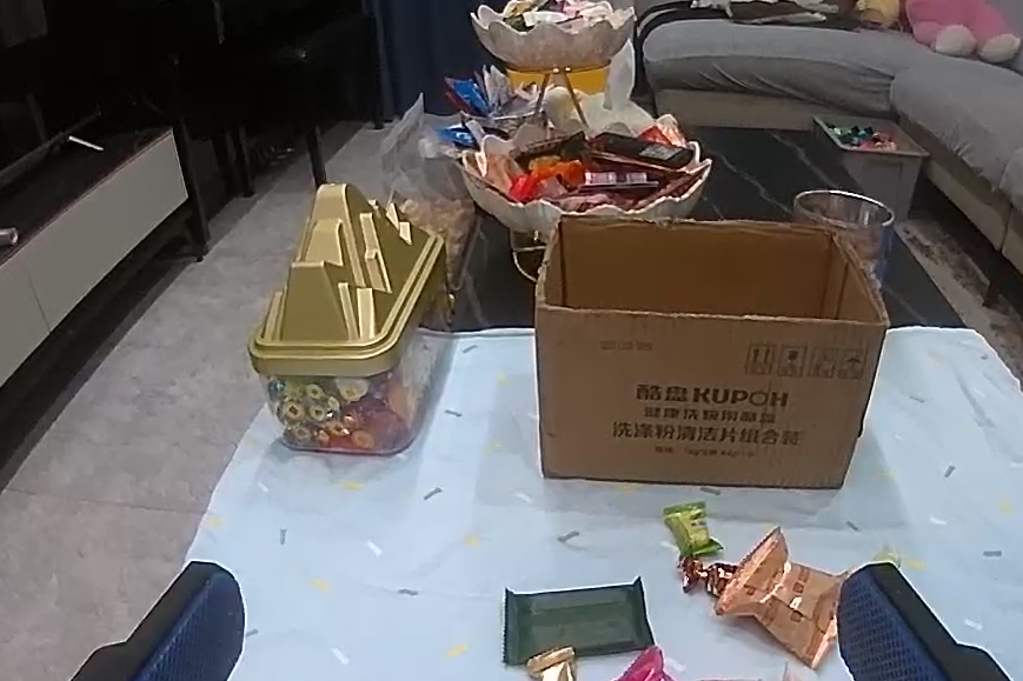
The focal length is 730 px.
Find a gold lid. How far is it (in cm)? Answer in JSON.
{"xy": [361, 267], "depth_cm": 54.6}
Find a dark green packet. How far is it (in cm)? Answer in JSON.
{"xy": [597, 622], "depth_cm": 42.3}
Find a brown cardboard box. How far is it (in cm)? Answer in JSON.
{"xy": [696, 352], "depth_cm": 45.5}
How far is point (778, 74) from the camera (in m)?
1.92
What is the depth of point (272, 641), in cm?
42.2
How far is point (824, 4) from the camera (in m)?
2.07
